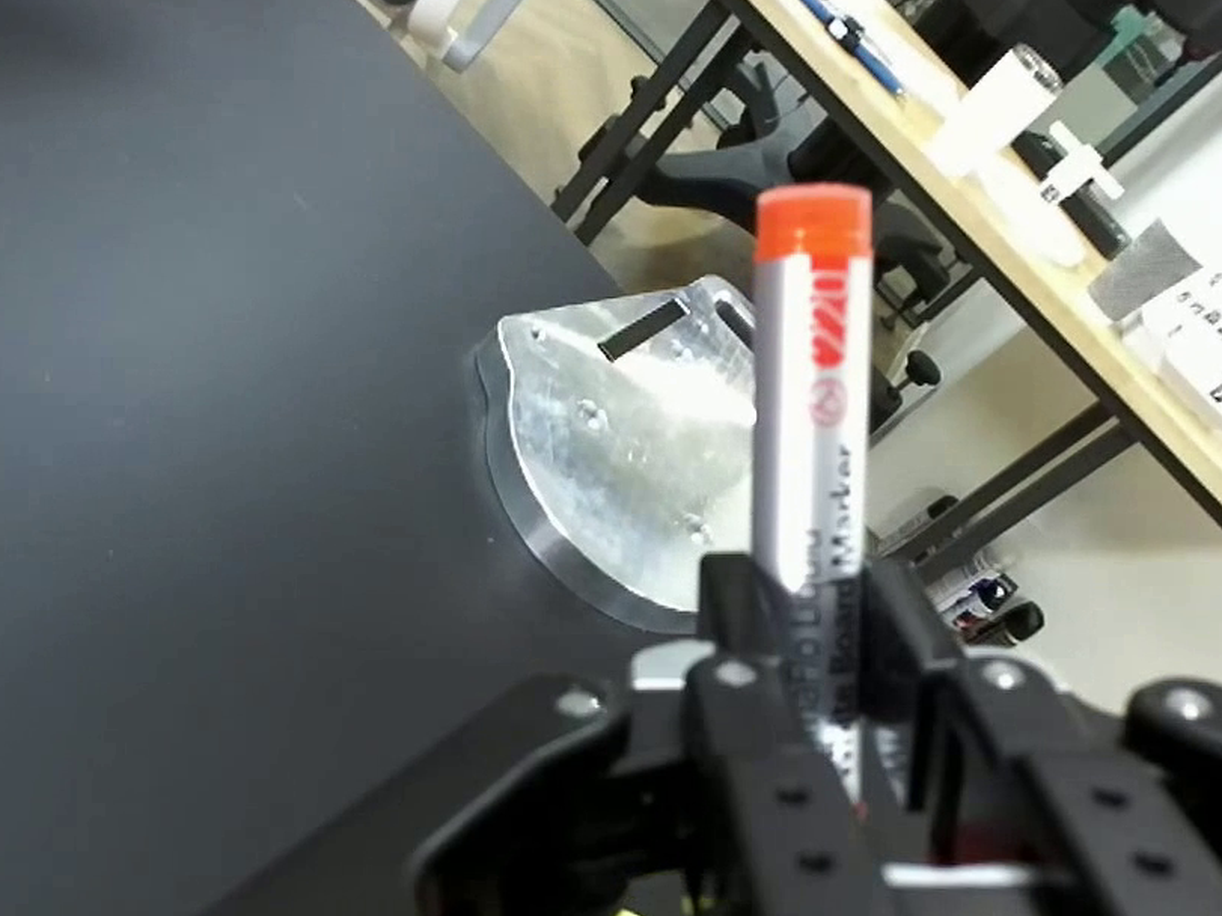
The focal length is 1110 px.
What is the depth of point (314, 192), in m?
0.497
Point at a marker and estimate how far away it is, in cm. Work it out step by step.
Location: (811, 217)
Opposite edges: (754, 490), (863, 493)
Span in pixels = √((863 − 754)² + (493 − 490)²) = 109 px
Physical span ≈ 1.6 cm
Depth = focal length × physical span ÷ span in pixels = 1110 × 1.6 ÷ 109 = 16.3 cm
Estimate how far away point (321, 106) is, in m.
0.537
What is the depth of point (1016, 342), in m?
2.058
